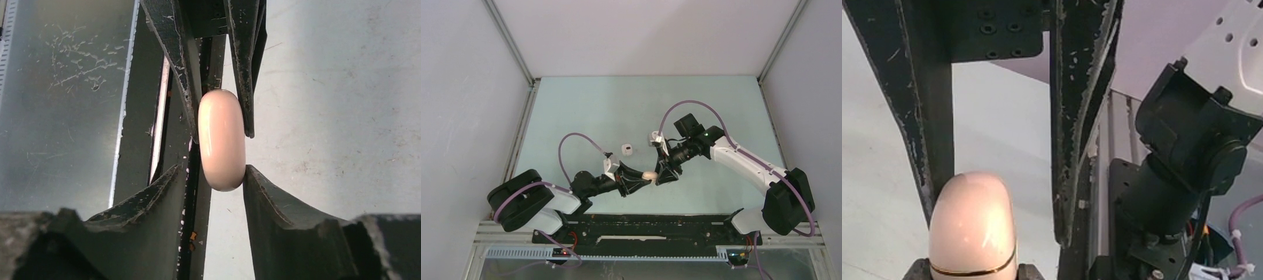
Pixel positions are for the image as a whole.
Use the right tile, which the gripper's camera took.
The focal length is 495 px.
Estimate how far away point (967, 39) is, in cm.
18.2
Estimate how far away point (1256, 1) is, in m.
0.332
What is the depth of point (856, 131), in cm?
46.5
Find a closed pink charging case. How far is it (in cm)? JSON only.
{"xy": [972, 247], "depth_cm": 12.0}
